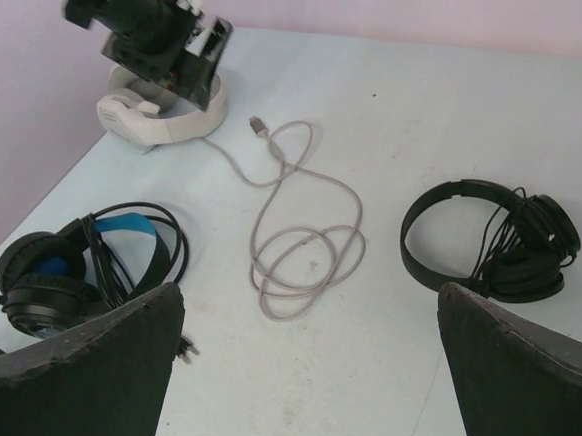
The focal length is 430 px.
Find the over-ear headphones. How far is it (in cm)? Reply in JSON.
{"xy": [517, 277], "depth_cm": 38.9}
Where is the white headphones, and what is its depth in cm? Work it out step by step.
Location: (137, 100)
Opposite edges: (97, 106), (224, 116)
Size in pixels = √((224 - 97)² + (116 - 106)²) = 127 px
Actual size ≈ 19.4 cm
Depth = focal length × actual size / size in pixels = 430 × 19.4 / 127 = 65.7 cm
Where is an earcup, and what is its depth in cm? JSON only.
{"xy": [40, 250], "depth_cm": 51.5}
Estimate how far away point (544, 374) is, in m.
0.08
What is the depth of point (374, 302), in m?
0.47
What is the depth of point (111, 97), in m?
0.66
